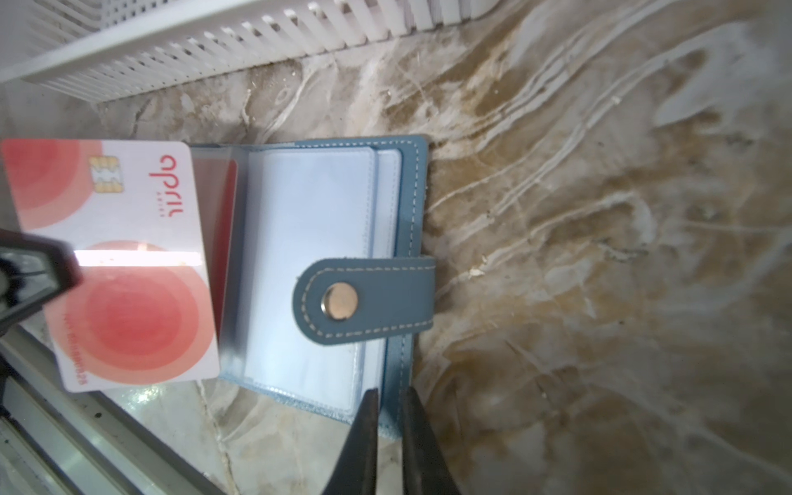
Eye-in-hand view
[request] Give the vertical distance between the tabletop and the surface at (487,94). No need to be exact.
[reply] 0 cm
